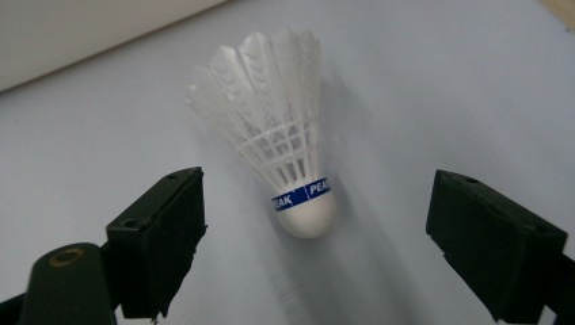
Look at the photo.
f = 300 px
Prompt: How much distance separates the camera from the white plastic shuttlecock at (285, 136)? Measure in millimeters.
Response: 103mm

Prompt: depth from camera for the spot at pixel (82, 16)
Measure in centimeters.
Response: 14.6cm

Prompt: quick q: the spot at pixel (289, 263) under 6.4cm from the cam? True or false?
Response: false

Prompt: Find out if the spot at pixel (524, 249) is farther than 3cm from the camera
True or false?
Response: true

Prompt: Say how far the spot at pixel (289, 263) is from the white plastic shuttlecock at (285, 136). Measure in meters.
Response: 0.065m

